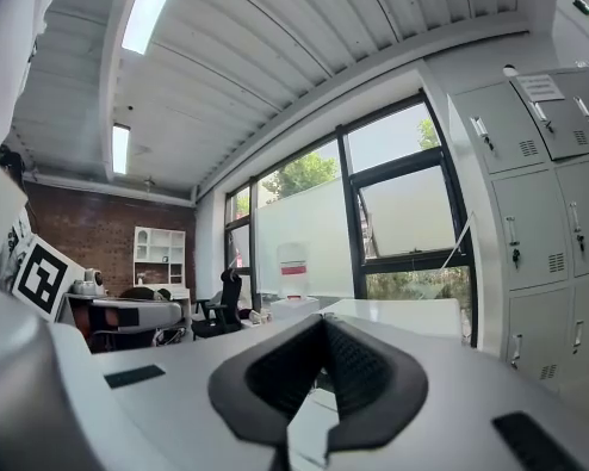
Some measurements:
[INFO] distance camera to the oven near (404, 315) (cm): 41
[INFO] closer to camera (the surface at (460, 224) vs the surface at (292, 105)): surface at (460, 224)
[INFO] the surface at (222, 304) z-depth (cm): 228
